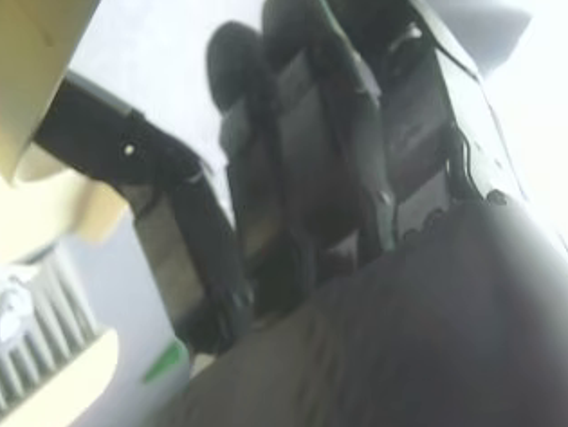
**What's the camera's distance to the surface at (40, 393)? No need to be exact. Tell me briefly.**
Depth: 28 centimeters.

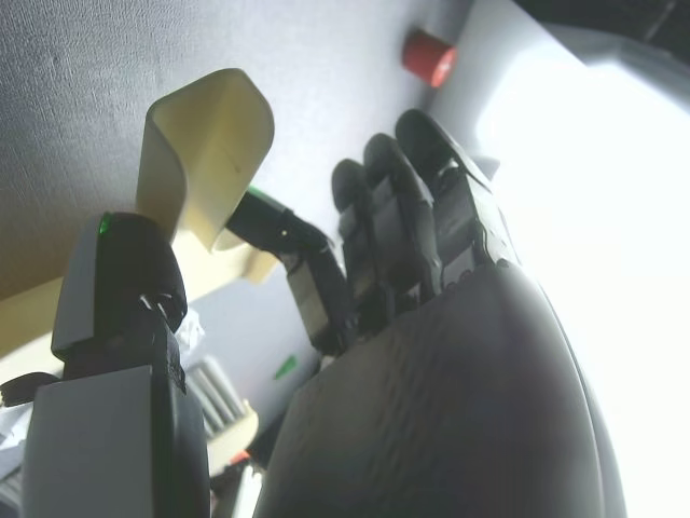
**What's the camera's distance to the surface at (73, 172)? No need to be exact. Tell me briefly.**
Depth: 13 centimeters.

